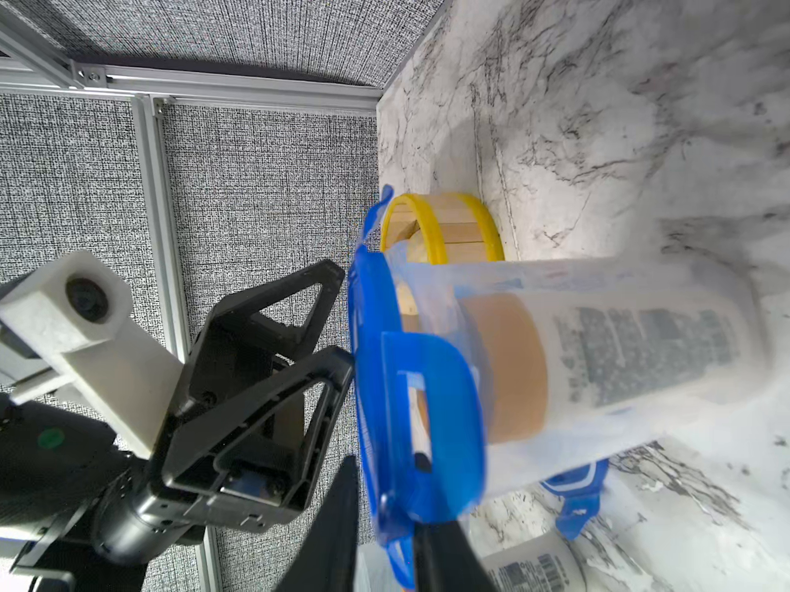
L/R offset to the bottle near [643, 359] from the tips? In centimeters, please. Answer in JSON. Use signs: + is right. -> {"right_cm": 8.2}
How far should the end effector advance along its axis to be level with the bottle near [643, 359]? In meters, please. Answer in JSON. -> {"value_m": 0.023}
